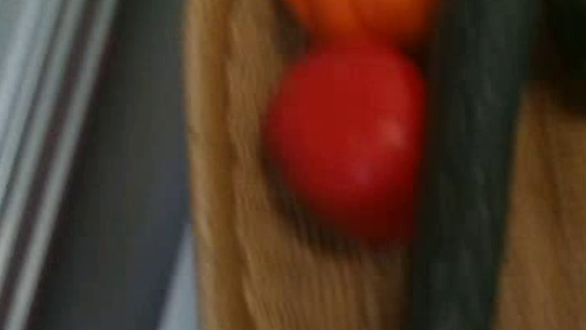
Side to side, the width of the red tomato is about 6.1 centimeters.
The distance between the lens and the red tomato is 37.0 centimeters.
